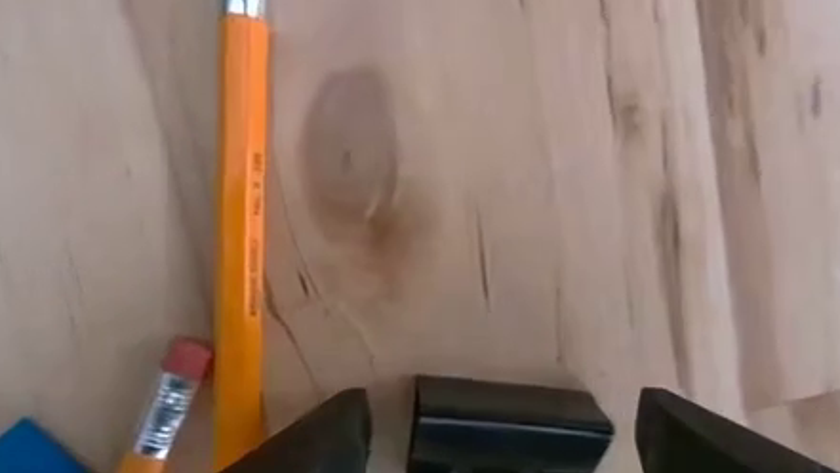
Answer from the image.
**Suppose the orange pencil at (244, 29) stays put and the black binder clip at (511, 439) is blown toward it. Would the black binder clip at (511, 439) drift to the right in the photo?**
No

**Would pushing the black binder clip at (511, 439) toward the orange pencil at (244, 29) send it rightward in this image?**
No

